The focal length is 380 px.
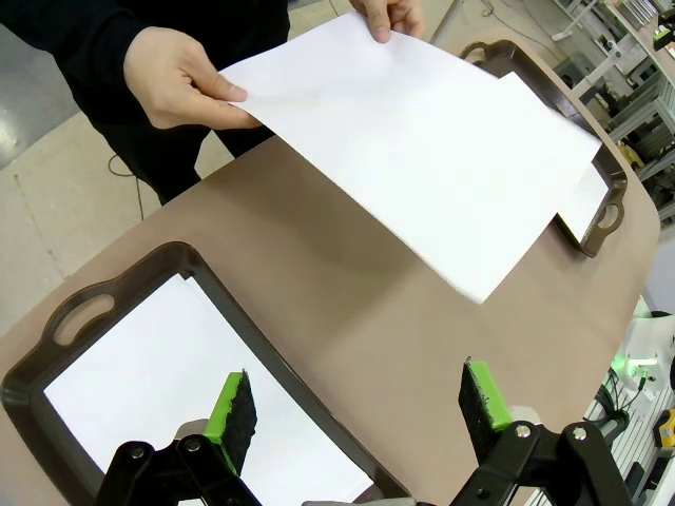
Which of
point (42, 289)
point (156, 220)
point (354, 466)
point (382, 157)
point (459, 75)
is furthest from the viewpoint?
point (42, 289)

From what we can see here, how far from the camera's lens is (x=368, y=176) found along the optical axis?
0.26 meters

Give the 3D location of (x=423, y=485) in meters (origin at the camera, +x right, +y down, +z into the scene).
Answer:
(0.101, 0.266, 0.380)

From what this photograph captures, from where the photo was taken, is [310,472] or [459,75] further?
[310,472]

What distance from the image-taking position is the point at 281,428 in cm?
36.1

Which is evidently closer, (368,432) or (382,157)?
(382,157)

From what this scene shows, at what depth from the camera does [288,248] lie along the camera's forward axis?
1.394 feet

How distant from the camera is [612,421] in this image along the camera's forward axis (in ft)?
1.94

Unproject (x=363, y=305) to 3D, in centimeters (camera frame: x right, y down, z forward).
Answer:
(3.1, 5.5, 42.6)

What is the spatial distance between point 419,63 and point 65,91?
176.6cm

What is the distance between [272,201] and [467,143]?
24.0 cm

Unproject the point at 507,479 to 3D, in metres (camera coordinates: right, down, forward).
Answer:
(0.040, 0.052, 0.072)

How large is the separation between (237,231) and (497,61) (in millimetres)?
588

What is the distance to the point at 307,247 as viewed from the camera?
0.43 meters

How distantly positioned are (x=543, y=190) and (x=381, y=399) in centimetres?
27.4

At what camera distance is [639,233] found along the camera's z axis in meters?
0.61

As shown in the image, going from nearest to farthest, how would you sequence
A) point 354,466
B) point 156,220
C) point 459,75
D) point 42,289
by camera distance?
point 459,75
point 354,466
point 156,220
point 42,289

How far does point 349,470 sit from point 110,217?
126.8cm

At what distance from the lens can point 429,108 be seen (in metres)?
0.29

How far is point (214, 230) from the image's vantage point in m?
0.41

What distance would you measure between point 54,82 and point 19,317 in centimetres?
111.0

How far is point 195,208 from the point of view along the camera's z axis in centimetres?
41.2

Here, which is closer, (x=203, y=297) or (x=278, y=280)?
(x=203, y=297)
